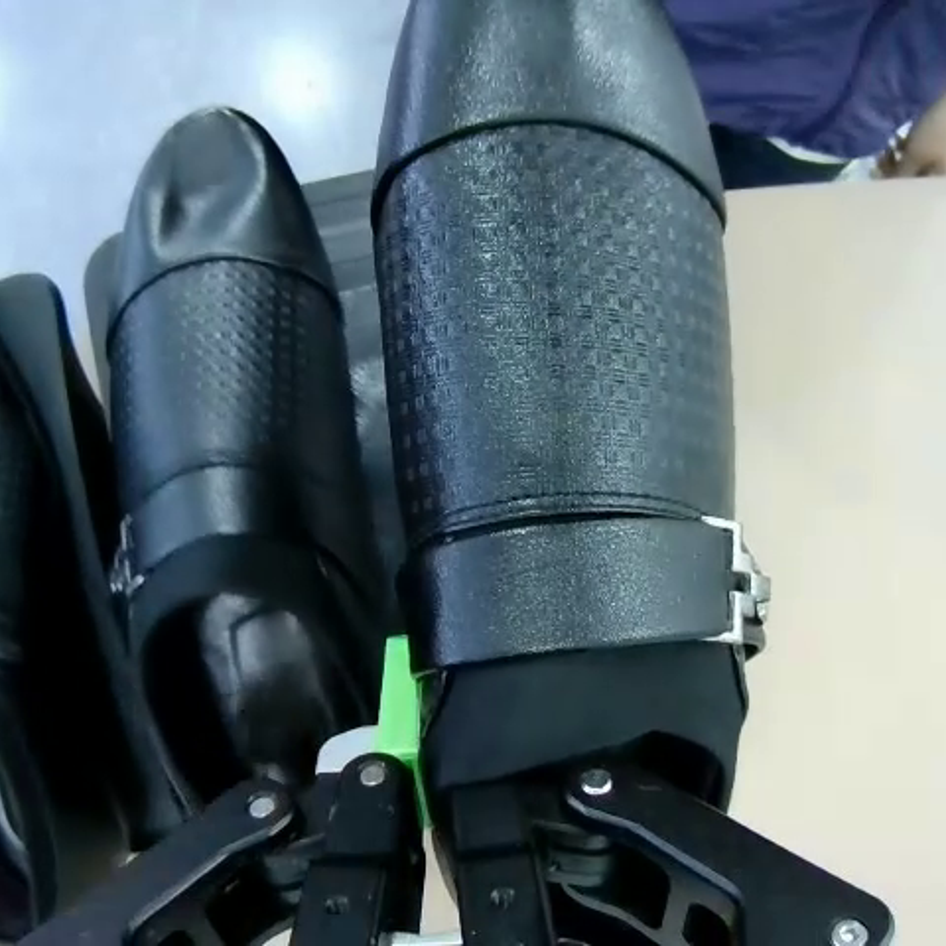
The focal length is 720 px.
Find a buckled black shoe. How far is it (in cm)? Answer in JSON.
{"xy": [249, 586], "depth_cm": 16.9}
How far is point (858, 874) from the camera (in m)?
0.32
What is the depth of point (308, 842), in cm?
9.7
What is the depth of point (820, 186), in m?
0.39
